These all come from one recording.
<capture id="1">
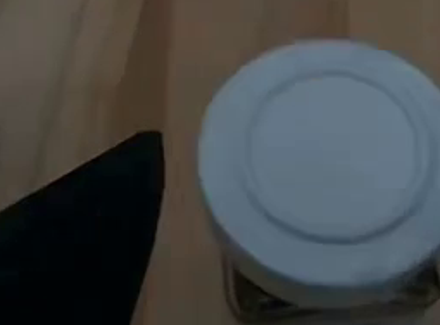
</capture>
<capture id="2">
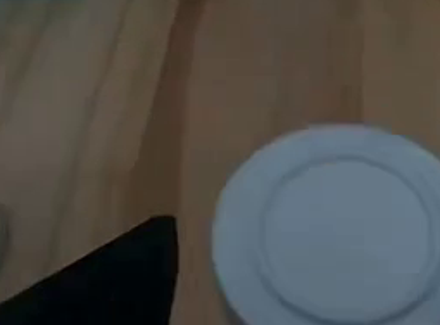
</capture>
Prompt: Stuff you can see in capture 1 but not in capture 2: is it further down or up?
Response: down

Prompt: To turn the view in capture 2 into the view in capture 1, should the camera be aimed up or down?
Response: down

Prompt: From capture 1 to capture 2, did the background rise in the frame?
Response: no

